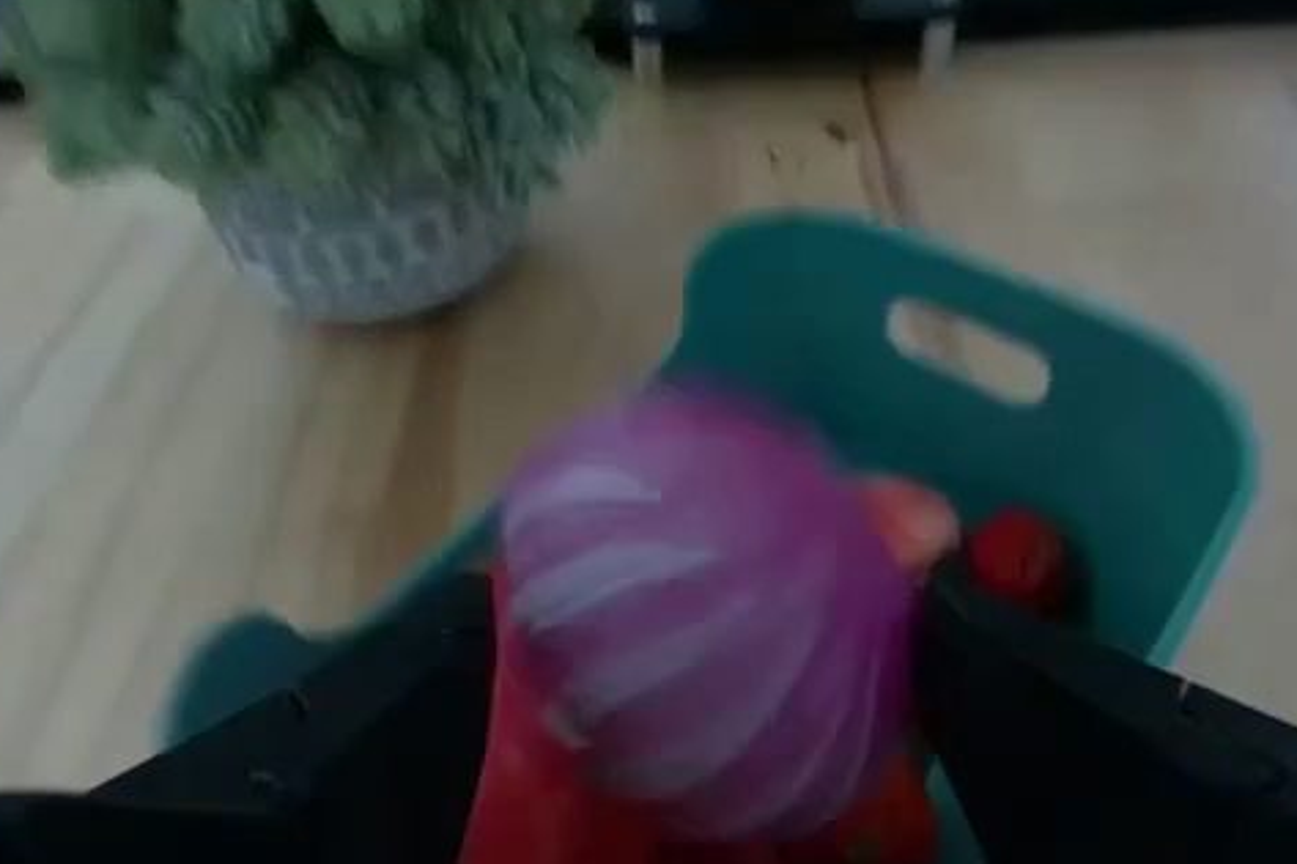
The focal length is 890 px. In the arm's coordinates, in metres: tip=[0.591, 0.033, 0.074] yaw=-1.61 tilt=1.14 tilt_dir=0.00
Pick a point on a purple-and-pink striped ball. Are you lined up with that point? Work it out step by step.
Purple-and-pink striped ball: at (706, 637)
Where the gripper would land if lowered vertically: (705, 622)
Error right in the image ≈ -0.001 m
Error up in the image ≈ -0.010 m
Image right, in the arm's axes = (cos(yaw), sin(yaw)) = (cos(-1.61), sin(-1.61)) = (-0.039, -0.999)
Image up, in the arm's axes = (-sin(yaw), cos(yaw)) = (0.999, -0.039)
Move = error right · image right + error up · image up = -0.001 · (-0.039, -0.999) + (-0.010) · (0.999, -0.039) = (-0.010, 0.001) m
Goal = tip + move = (0.591, 0.033) + (-0.010, 0.001) = (0.581, 0.034) m
Length of the move = √((-0.010)² + 0.001²) = 0.010 m
Lined up (within 0.02 m)? 0.010 < 0.02, so yes
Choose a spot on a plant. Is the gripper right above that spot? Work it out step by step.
Plant: at (316, 75)
Where the gripper would land if lowered vertically: (705, 622)
Error right in the image ≈ -0.070 m
Error up in the image ≈ 0.117 m
Image right, in the arm's axes = (cos(yaw), sin(yaw)) = (cos(-1.61), sin(-1.61)) = (-0.039, -0.999)
Image up, in the arm's axes = (-sin(yaw), cos(yaw)) = (0.999, -0.039)
Move = error right · image right + error up · image up = -0.070 · (-0.039, -0.999) + 0.117 · (0.999, -0.039) = (0.120, 0.065) m
Goal = tip + move = (0.591, 0.033) + (0.120, 0.065) = (0.711, 0.098) m
Length of the move = √(0.120² + 0.065²) = 0.136 m
Lined up (within 0.02 m)? 0.136 ≥ 0.02, so no
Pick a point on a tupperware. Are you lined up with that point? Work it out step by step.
Tupperware: at (1111, 459)
Where the gripper would land if lowered vertically: (705, 622)
Error right in the image ≈ 0.074 m
Error up in the image ≈ 0.047 m
Image right, in the arm's axes = (cos(yaw), sin(yaw)) = (cos(-1.61), sin(-1.61)) = (-0.039, -0.999)
Image up, in the arm's axes = (-sin(yaw), cos(yaw)) = (0.999, -0.039)
Move = error right · image right + error up · image up = 0.074 · (-0.039, -0.999) + 0.047 · (0.999, -0.039) = (0.044, -0.076) m
Goal = tip + move = (0.591, 0.033) + (0.044, -0.076) = (0.635, -0.043) m
Length of the move = √(0.044² + (-0.076)²) = 0.088 m
Lined up (within 0.02 m)? 0.088 ≥ 0.02, so no
